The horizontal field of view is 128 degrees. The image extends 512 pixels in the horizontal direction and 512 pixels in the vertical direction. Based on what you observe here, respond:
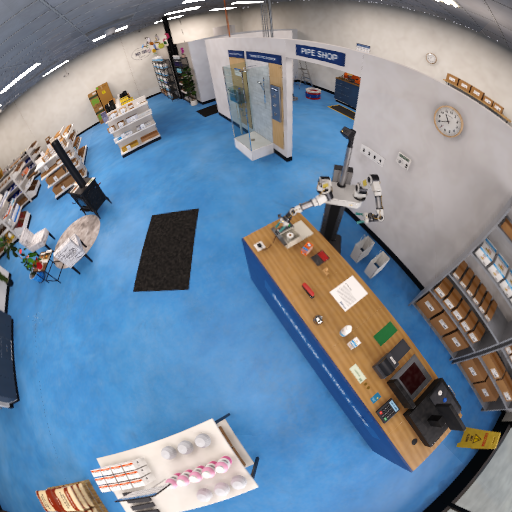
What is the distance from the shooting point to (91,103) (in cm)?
665.9

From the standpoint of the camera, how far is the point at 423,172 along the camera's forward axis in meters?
1.847

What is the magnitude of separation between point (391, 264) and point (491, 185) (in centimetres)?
188.6

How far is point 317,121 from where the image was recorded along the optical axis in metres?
5.233

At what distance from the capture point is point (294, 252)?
2.094 m

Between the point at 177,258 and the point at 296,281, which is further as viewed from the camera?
the point at 177,258

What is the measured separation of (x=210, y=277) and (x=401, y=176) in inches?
107.94

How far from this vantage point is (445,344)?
207.8cm

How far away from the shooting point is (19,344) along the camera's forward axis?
2.545m

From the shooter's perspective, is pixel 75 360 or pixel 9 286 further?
pixel 9 286

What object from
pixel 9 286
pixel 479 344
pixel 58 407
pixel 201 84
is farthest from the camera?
pixel 201 84

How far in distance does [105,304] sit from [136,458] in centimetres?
235.6

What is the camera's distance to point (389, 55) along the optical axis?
148.12 inches

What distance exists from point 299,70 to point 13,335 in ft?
40.300

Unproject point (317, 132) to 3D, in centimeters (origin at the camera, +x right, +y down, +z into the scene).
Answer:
(150.3, -301.7, 488.9)

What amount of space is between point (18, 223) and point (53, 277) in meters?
3.604

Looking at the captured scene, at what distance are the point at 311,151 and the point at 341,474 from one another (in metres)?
5.467

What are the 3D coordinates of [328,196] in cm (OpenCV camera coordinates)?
(58.0, -47.6, 172.4)

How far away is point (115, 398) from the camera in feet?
7.202

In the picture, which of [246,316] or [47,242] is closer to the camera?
[246,316]

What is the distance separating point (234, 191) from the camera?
3.913 metres

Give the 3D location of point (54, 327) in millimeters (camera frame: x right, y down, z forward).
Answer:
(-3514, 1247, 2749)

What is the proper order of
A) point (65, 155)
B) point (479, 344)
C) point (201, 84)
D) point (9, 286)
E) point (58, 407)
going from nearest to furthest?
1. point (479, 344)
2. point (58, 407)
3. point (65, 155)
4. point (9, 286)
5. point (201, 84)
